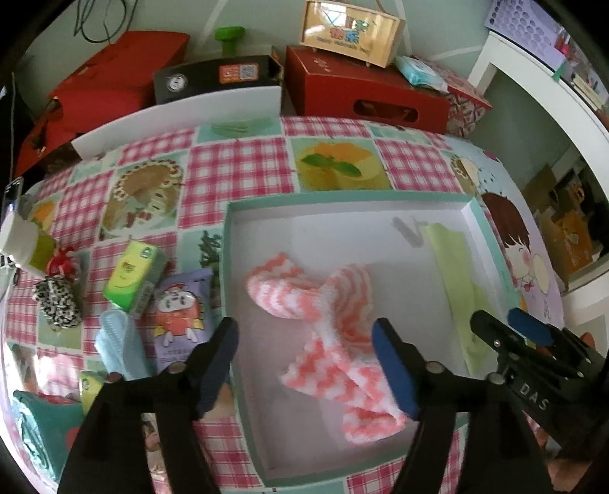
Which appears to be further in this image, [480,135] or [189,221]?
[480,135]

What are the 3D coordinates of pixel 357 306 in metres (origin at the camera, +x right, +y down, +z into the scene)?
(0.037, 0.031, 0.157)

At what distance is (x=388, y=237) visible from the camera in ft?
0.73

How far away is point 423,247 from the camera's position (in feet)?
0.74

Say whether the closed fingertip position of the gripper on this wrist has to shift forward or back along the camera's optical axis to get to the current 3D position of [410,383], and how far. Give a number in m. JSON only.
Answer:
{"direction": "back", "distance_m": 0.064}

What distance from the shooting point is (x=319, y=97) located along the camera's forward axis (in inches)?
12.94

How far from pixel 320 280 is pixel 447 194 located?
0.18 metres

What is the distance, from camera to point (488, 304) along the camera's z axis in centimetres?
20.5

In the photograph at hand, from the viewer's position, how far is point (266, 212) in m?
0.21

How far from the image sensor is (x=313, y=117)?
0.986 ft

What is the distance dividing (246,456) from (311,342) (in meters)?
0.12

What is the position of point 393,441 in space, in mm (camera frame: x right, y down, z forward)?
(77, 155, 145)

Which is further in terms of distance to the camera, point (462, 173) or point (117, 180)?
point (462, 173)

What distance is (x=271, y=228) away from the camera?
0.703ft

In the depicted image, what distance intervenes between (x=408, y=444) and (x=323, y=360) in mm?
118

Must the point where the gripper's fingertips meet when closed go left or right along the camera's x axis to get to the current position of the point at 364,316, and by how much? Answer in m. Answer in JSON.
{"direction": "right", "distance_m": 0.043}

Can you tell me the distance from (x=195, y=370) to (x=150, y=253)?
0.464 feet

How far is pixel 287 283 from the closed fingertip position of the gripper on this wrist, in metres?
0.03

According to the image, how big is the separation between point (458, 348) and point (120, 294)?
31.5 cm

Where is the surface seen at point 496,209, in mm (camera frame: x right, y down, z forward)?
(306, -83, 271)

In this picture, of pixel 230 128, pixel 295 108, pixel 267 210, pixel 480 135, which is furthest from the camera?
pixel 480 135

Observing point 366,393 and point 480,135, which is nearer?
point 366,393

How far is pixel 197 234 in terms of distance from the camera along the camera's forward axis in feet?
0.69

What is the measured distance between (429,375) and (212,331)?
0.15 meters

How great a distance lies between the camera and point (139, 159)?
239mm

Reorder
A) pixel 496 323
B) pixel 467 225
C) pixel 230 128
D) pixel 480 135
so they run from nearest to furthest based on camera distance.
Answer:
pixel 496 323 < pixel 467 225 < pixel 230 128 < pixel 480 135

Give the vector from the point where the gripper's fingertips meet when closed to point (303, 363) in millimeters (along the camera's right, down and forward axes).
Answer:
(0, 39, 29)
